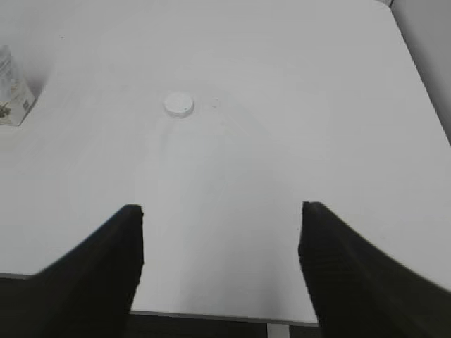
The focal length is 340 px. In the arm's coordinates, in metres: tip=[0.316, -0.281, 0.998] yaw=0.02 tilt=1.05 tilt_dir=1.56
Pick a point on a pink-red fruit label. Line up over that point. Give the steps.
Pink-red fruit label: at (13, 95)
Spot straight below the gripper: (203, 337)
Error right in the image ≈ -0.233 m
Error up in the image ≈ 0.257 m
Image right, in the arm's axes = (cos(yaw), sin(yaw)) = (cos(0.02), sin(0.02)) = (1.000, 0.020)
Image up, in the arm's axes = (-sin(yaw), cos(yaw)) = (-0.020, 1.000)
Move = error right × image right + error up × image up = -0.233 × (1.000, 0.020) + 0.257 × (-0.020, 1.000) = (-0.238, 0.252) m
Goal = tip + move = (0.316, -0.281) + (-0.238, 0.252) = (0.078, -0.029) m
Length of the move = √((-0.238)² + 0.252²) = 0.347 m
Lined up already (within 0.02 m)? 0.347 ≥ 0.02, so no
